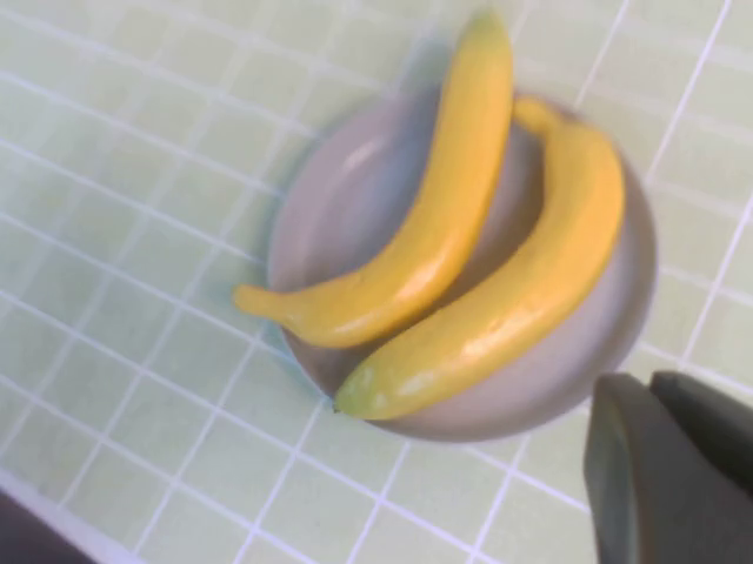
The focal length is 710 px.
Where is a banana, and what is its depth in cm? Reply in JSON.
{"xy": [495, 322], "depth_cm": 30.3}
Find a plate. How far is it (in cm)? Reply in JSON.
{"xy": [348, 200], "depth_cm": 37.9}
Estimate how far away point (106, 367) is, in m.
0.382
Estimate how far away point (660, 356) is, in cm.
33.6
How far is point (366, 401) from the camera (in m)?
0.314
